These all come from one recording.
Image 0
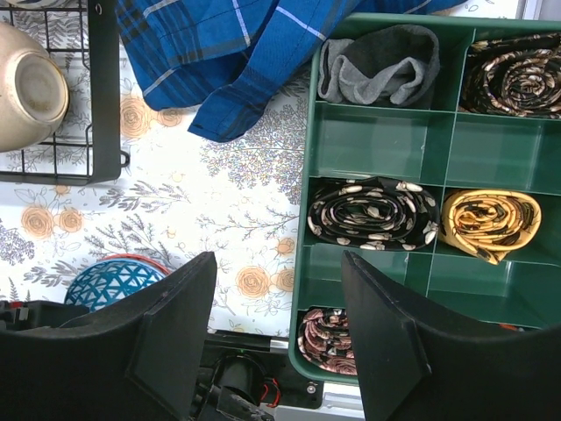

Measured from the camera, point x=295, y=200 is 366mm away.
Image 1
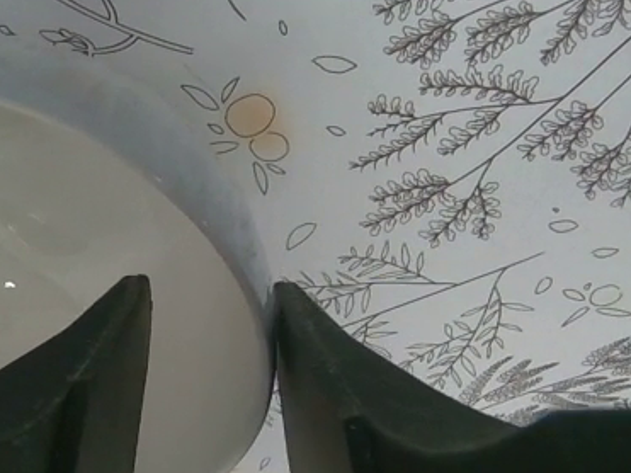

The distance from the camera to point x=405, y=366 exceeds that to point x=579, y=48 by 62mm.
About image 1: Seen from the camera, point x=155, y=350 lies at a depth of 158mm.
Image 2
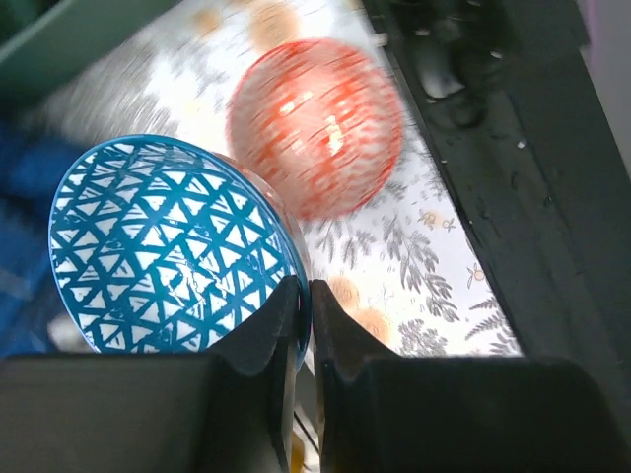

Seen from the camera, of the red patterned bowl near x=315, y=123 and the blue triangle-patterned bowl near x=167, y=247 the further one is the red patterned bowl.
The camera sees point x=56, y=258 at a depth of 164mm.
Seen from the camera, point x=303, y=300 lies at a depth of 133mm.
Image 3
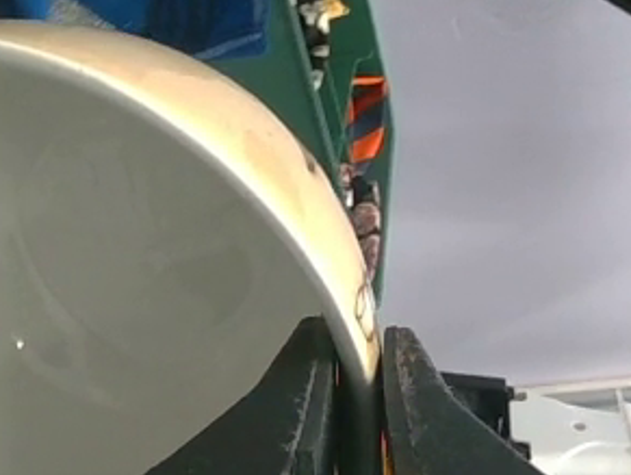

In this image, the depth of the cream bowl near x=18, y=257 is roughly 170mm.
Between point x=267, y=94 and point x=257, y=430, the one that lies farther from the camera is point x=267, y=94.
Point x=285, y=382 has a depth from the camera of 112mm.
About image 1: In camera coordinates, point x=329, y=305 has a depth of 203mm.
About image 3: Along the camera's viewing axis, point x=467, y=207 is 714mm out.
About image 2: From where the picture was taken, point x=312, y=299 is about 126mm away.
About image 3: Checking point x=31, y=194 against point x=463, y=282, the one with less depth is point x=31, y=194.
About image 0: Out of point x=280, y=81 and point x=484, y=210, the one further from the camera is point x=484, y=210.
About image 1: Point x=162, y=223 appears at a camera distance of 164mm.
